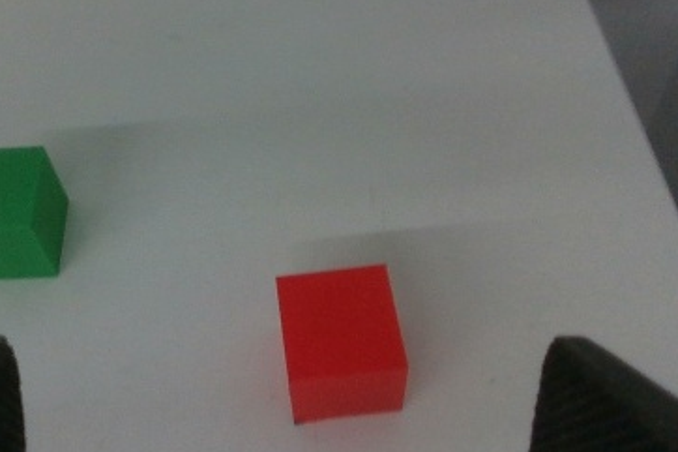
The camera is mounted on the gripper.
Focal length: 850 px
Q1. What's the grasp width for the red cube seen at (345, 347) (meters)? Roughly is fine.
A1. Just about 0.05 m.

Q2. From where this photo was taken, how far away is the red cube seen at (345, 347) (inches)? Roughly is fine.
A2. I'd estimate 14 in.

